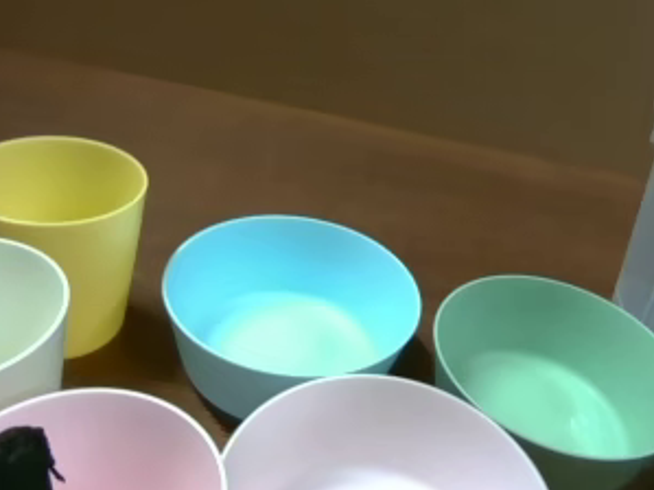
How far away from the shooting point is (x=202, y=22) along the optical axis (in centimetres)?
60.1

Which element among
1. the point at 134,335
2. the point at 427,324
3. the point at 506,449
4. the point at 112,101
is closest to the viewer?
the point at 506,449

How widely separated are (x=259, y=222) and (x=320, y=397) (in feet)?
0.394

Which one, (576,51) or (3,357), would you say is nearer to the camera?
(3,357)

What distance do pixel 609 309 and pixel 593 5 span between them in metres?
0.297

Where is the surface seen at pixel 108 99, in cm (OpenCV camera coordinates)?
(-17.4, -11.8, 58.5)

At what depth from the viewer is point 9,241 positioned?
0.270 meters

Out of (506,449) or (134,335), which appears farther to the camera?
(134,335)

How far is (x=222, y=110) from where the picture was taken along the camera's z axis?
1.955ft

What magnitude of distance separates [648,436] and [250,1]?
1.465ft

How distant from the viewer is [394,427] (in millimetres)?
293

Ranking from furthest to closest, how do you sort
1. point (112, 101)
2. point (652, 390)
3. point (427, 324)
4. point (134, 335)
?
point (112, 101), point (427, 324), point (134, 335), point (652, 390)

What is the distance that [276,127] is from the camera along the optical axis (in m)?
0.583

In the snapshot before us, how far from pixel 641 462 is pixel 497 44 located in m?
0.385

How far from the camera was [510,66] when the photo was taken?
0.574 m

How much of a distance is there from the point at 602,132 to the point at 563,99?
0.047 m

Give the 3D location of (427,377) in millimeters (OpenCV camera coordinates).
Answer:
(52, 67, 363)

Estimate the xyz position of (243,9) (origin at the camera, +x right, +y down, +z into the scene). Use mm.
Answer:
(-68, -195, 589)

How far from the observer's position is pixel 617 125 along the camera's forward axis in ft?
1.921

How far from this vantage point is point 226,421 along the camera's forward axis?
0.323 m

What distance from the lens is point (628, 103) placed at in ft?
1.882

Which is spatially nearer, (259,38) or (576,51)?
(576,51)

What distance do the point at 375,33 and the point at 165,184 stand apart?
0.221 meters
